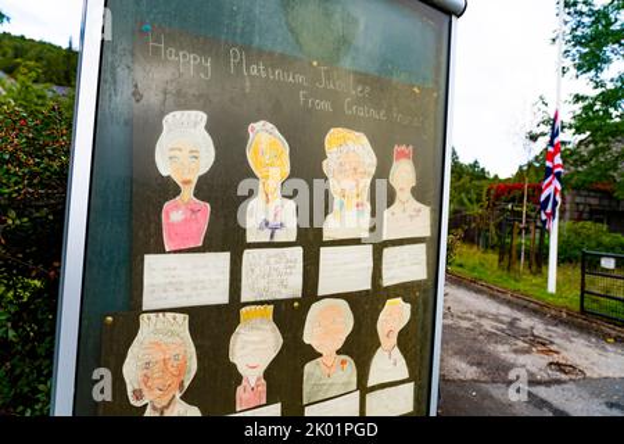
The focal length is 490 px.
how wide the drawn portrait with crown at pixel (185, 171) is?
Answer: 3.6 in
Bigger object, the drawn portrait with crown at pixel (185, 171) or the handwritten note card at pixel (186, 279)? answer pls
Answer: the drawn portrait with crown
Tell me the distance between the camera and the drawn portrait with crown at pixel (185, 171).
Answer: 37.2 in
